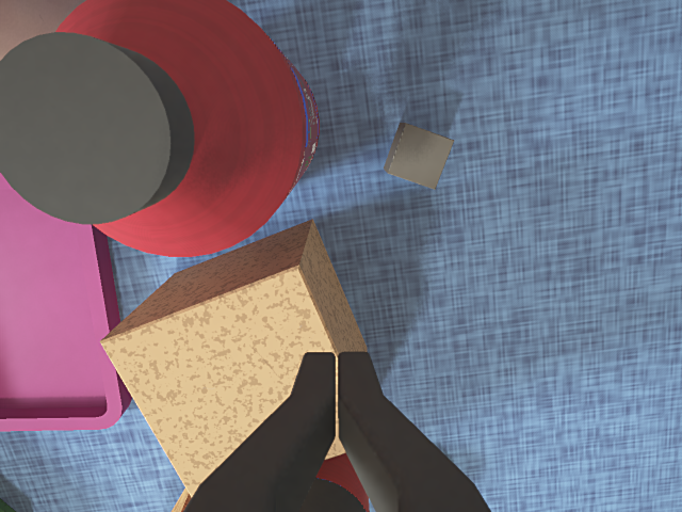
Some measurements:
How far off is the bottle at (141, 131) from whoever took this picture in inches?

3.0 inches

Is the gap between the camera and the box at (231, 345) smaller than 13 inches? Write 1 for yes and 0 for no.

1

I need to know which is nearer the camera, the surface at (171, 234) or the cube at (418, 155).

the surface at (171, 234)

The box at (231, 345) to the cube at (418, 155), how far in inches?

4.1 inches

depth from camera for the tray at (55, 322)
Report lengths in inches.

9.1 inches

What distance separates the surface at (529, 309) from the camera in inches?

9.2 inches

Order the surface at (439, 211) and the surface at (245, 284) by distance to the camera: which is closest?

the surface at (245, 284)

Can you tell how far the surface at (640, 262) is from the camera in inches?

8.9 inches

